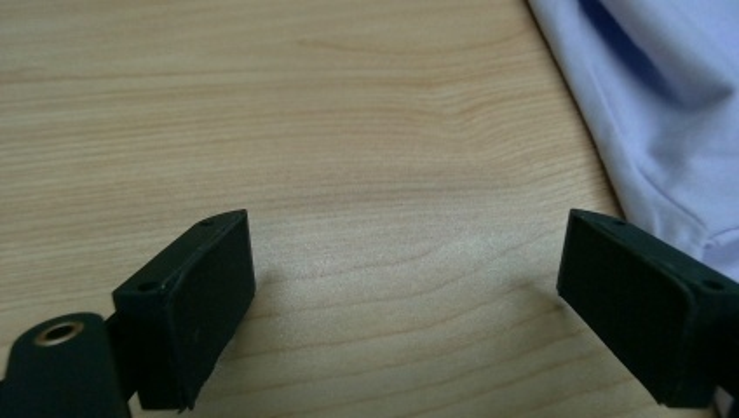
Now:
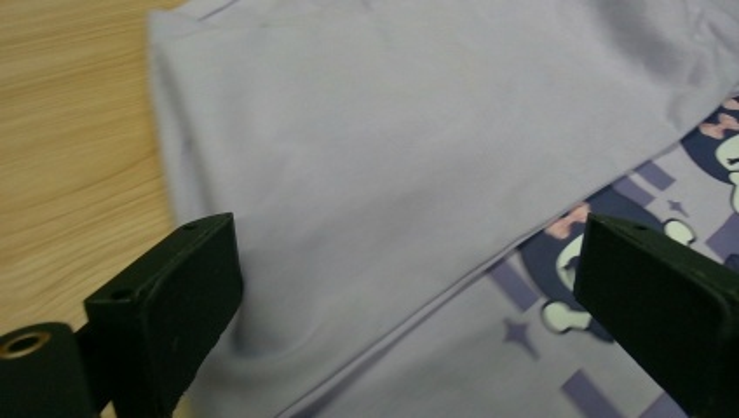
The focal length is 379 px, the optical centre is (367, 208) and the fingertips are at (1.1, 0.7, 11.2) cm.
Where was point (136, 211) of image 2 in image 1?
[522, 72]
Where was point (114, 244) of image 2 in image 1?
[510, 92]
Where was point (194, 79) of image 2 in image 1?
out of view
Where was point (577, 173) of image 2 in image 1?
out of view
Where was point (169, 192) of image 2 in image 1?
[564, 61]
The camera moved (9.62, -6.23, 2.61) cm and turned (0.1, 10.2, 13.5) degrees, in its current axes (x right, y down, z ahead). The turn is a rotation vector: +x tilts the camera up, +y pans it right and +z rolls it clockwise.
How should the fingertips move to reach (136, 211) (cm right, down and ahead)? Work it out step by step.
Match in image 1: (522, 72)
Lens distortion: small
Corrected for the turn = (522, 72) rotated by (-0.1, -10.2, -13.5) degrees = (415, 56)
Parallax in x = 415 - 136 = 279 px
Pixels from centre = 415 - 367 = 48 px
Depth = (focal length · move right - pixels from centre · move ahead) / parallax = (379 · 9.62 - 48 · 2.61) / 279 = (3645.98 - 125.28) / 279 = 3520.7 / 279 = 12.6 cm
Right of the camera = (x - centre x) · depth / focal length = (136 - 367) · 12.6 / 379 = -7.7 cm
Down from the camera = (y - centre y) · depth / focal length = (211 - 208) · 12.6 / 379 = 0.1 cm
From the fingertips = (right, down, depth) - fingertips = (-7.7, 0.1, 12.6) - (1.1, 0.7, 11.2) = (-8.8, -0.6, 1.4) cm
Would the fingertips close on that exact spot? no
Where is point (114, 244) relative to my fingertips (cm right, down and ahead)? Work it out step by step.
Match in image 1: (510, 92)
Lens distortion: small
Corrected for the turn = (510, 92) rotated by (-0.1, -10.2, -13.5) degrees = (409, 76)
Parallax in x = 409 - 114 = 295 px
Pixels from centre = 409 - 367 = 42 px
Depth = (focal length · move right - pixels from centre · move ahead) / parallax = (379 · 9.62 - 42 · 2.61) / 295 = (3645.98 - 109.62) / 295 = 3536.36 / 295 = 12.0 cm
Right of the camera = (x - centre x) · depth / focal length = (114 - 367) · 12.0 / 379 = -8.0 cm
Down from the camera = (y - centre y) · depth / focal length = (244 - 208) · 12.0 / 379 = 1.1 cm
From the fingertips = (right, down, depth) - fingertips = (-8.0, 1.1, 12.0) - (1.1, 0.7, 11.2) = (-9.1, 0.4, 0.8) cm
Would the fingertips close on that exact spot? no
